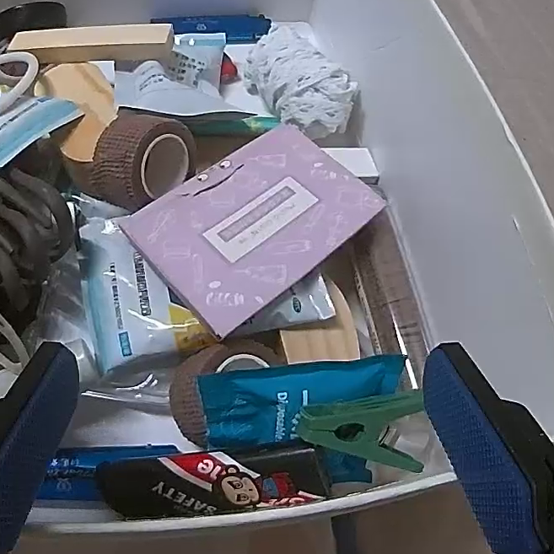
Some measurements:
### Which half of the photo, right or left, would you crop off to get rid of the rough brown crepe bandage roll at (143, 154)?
Left

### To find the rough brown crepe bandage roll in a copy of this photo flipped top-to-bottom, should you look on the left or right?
Left

